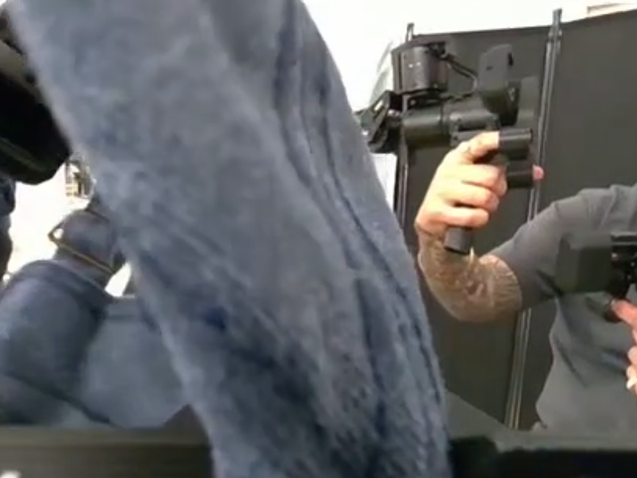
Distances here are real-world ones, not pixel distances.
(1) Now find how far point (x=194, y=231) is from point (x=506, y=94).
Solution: 50 cm.
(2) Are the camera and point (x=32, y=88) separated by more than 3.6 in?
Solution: Yes.
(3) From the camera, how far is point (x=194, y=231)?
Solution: 7 cm.
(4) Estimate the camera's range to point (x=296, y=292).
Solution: 7 cm.
